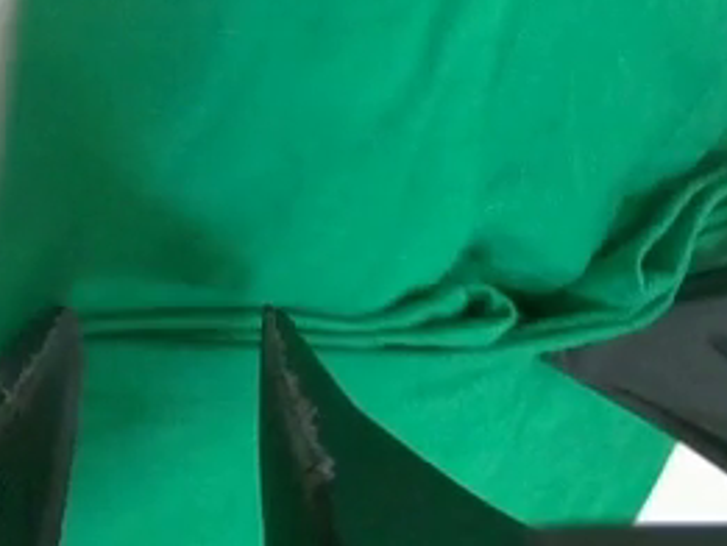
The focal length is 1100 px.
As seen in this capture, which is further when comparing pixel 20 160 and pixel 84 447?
pixel 84 447

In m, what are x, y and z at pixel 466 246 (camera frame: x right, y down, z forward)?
(0.018, -0.005, 0.208)

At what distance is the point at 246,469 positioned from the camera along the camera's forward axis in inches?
7.62

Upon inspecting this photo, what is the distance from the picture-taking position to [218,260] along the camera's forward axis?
162mm

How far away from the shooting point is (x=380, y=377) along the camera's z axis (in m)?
0.209

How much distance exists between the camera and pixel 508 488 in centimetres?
27.0

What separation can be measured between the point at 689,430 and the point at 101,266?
15.5 cm

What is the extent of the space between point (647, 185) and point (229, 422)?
109 millimetres

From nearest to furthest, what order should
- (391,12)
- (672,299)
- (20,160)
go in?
(20,160)
(391,12)
(672,299)

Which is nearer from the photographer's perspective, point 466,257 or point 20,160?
point 20,160

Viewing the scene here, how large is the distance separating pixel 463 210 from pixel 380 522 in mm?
121

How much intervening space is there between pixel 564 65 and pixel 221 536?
0.342 ft

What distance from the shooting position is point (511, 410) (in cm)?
25.1

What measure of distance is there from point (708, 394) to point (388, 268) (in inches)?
3.93

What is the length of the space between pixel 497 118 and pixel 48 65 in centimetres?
9.1

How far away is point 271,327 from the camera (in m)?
0.141

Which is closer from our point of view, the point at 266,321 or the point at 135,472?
the point at 266,321

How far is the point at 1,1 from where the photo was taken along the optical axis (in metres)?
0.116

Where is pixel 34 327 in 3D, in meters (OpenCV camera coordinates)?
(-0.042, 0.007, 0.136)

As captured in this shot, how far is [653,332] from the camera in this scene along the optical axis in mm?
250

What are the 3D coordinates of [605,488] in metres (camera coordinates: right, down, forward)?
(0.063, 0.057, 0.307)

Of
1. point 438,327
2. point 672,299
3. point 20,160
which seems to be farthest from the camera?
point 672,299

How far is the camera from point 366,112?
0.166 m
